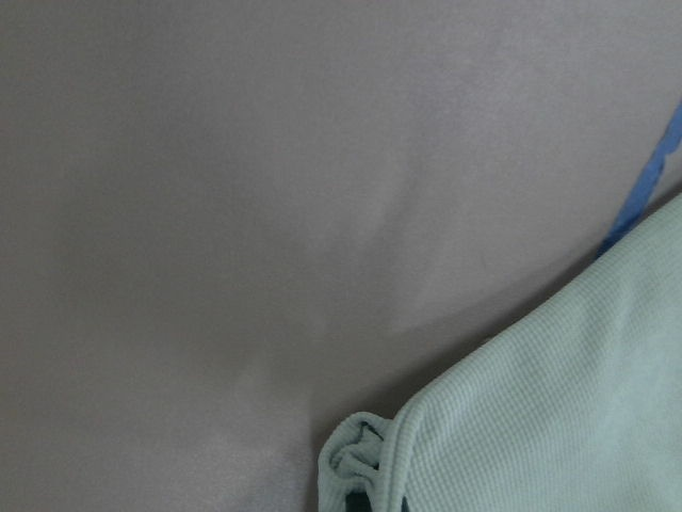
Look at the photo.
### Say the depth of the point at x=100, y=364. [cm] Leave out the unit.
15.0

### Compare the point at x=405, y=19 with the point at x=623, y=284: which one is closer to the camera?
point at x=405, y=19

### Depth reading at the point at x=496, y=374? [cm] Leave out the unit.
17.5

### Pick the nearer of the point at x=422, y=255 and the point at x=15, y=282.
point at x=15, y=282

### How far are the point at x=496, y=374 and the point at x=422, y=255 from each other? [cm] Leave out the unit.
4.9

